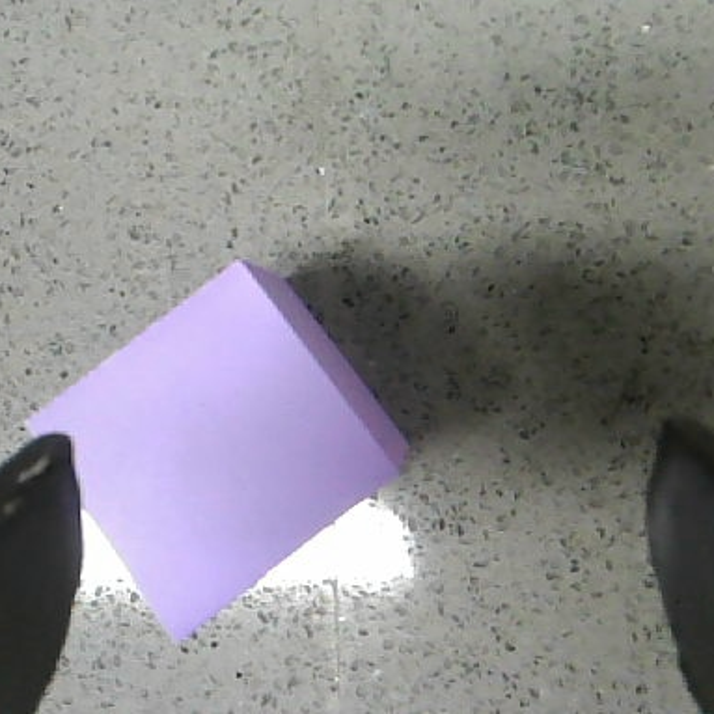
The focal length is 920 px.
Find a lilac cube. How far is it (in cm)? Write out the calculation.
Pixel: (226, 433)
Edges: (138, 338), (296, 547)
Size in the image = √((296 - 138)² + (547 - 338)²) = 262 px
Real size ≈ 5.7 cm
Distance = focal length × real size / size in the image = 920 × 5.7 / 262 = 20.0 cm
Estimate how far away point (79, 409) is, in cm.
20.3
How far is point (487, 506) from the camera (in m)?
0.253
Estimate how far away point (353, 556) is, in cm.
25.4
